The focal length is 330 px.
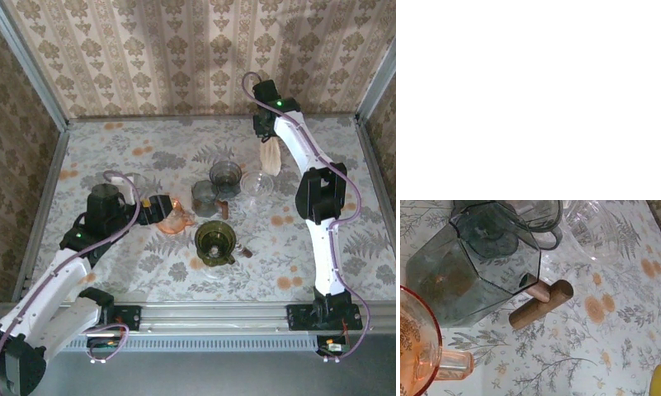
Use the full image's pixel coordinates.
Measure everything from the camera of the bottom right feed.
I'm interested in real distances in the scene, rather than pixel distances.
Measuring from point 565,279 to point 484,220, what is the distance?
22.3 cm

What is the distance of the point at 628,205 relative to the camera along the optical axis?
68.8 cm

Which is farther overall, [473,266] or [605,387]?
[605,387]

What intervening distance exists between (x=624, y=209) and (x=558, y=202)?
358 millimetres

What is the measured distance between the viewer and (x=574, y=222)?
0.431 meters

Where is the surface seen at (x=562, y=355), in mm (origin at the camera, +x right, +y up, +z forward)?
(37, -67, 406)

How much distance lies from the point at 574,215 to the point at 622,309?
0.597 feet

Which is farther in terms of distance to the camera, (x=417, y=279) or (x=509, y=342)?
(x=509, y=342)

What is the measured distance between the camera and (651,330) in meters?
0.569

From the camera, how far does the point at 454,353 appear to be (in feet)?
0.736

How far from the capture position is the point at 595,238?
424 millimetres

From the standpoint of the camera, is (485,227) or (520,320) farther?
(520,320)

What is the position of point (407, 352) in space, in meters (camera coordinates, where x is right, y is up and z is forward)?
(-0.105, -0.047, 0.274)

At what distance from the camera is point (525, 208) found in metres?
0.374

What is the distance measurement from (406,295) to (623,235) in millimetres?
501

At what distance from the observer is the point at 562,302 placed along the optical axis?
301 millimetres

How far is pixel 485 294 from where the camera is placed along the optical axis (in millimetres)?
247

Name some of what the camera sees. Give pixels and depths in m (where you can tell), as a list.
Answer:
- clear glass cup (589, 215)
- grey angular glass vessel (473, 263)
- short wooden handle (541, 304): 0.309 m
